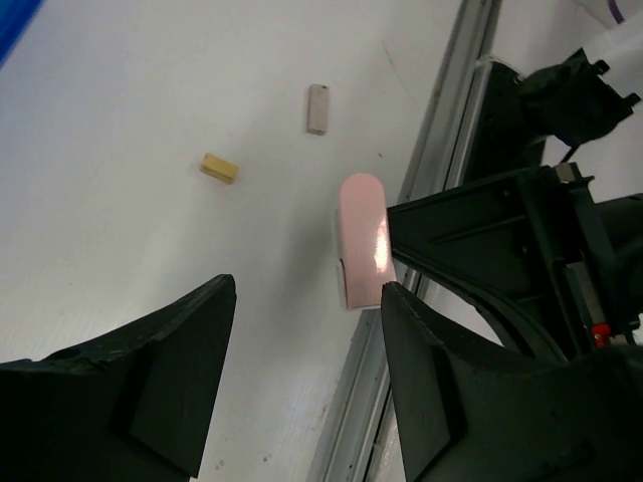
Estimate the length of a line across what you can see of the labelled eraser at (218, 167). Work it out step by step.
True size: about 3.2 cm
Edge pixels: (202, 160), (235, 176)
Size in the image = sqrt((235 - 202)^2 + (176 - 160)^2) = 37 px
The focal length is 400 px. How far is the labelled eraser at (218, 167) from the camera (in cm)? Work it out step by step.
Depth = focal length * true size / size in the image = 400 * 3.2 / 37 = 34.6 cm
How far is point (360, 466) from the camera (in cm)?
38.8
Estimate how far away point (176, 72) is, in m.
0.39
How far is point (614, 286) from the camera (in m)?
0.17
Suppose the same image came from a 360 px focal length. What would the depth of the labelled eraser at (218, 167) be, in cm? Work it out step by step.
Depth = focal length * true size / size in the image = 360 * 3.2 / 37 = 31.1 cm
